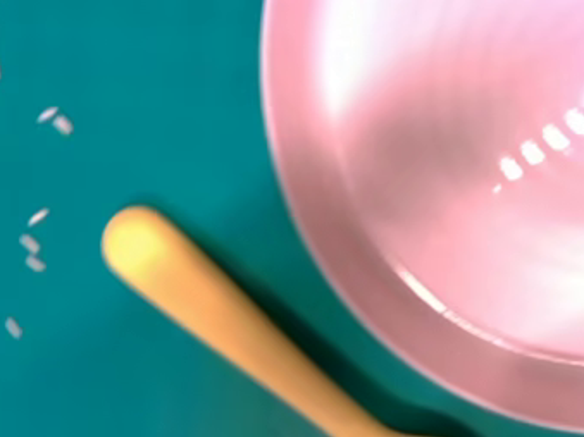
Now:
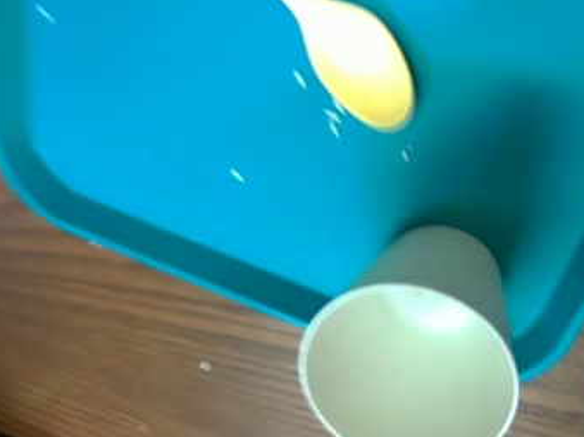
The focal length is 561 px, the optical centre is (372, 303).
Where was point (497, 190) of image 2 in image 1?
out of view
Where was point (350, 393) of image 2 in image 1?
out of view
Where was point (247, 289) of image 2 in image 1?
out of view
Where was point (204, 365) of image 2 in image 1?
out of view
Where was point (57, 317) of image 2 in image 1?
out of view
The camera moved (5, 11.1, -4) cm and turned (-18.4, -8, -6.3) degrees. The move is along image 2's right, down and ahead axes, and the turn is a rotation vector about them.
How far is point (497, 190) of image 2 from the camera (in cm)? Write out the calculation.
In image 1: out of view, so can't triangulate
Depth by eye ~ 23.5 cm
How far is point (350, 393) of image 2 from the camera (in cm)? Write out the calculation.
In image 1: out of view, so can't triangulate
Depth by eye ~ 21.1 cm
